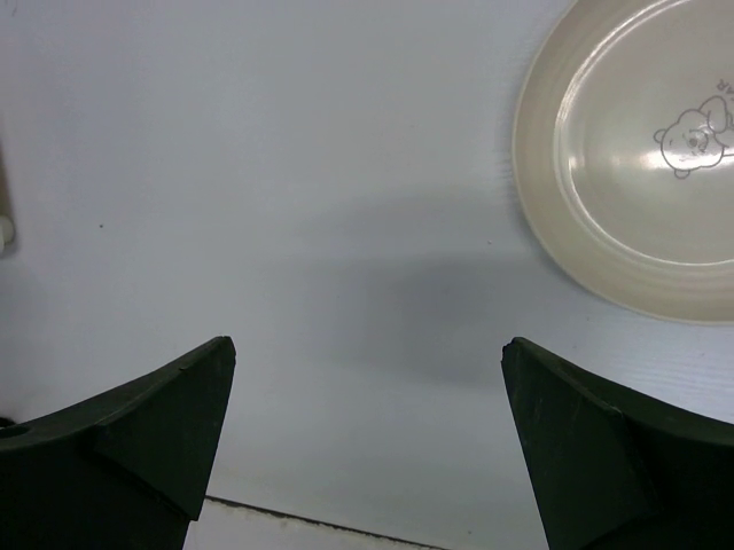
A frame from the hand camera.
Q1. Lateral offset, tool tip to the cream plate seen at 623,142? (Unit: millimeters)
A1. 144 mm to the right

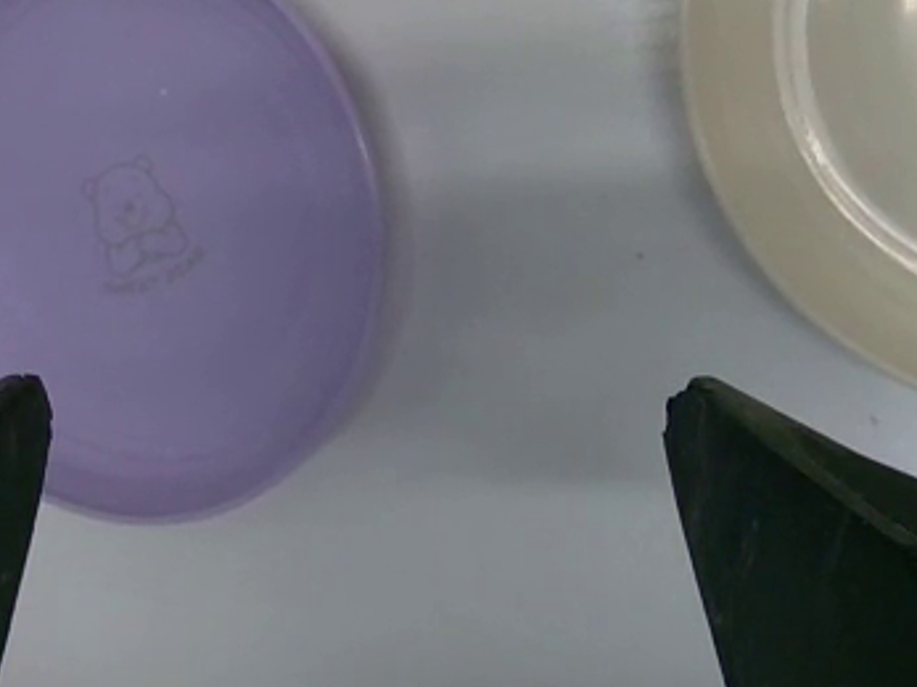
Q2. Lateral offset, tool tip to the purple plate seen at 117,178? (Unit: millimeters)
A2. 81 mm to the left

